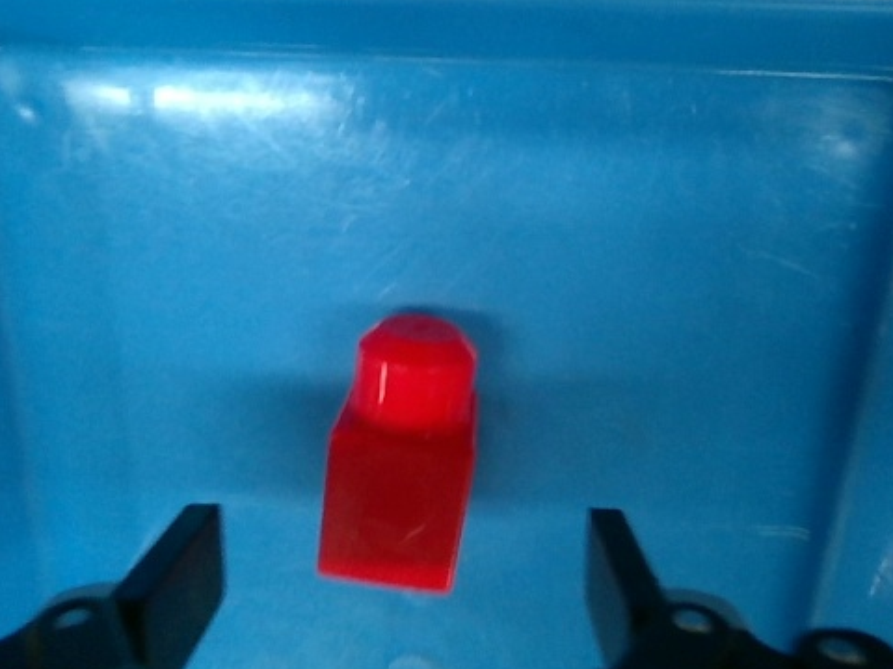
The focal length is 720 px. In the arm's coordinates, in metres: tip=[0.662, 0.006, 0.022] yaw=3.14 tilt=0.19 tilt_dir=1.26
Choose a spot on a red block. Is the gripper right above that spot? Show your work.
Red block: pixel (400, 474)
Going straight down, the gripper lands at: (403, 559)
Gap right in the image ≈ 0.001 m
Gap up in the image ≈ 0.024 m
Image right, in the arm's axes = (cos(yaw), sin(yaw)) = (cos(3.14), sin(3.14)) = (-1.000, 0.002)
Image up, in the arm's axes = (-sin(yaw), cos(yaw)) = (-0.002, -1.000)
Move = gap right × image right + gap up × image up = 0.001 × (-1.000, 0.002) + 0.024 × (-0.002, -1.000) = (-0.001, -0.024) m
Target = tip + move = (0.662, 0.006) + (-0.001, -0.024) = (0.661, -0.018) m
Length of the move = √((-0.001)² + (-0.024)²) = 0.024 m
Lined up (within 0.02 m)? 0.024 ≥ 0.02, so no
